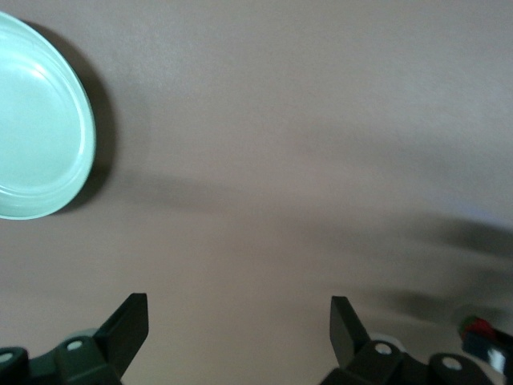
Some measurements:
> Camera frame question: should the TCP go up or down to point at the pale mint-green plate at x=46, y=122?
up
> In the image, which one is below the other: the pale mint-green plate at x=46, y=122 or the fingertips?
the fingertips
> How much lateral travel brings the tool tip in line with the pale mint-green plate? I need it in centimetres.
left: 20.5 cm
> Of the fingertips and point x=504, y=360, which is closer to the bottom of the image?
point x=504, y=360
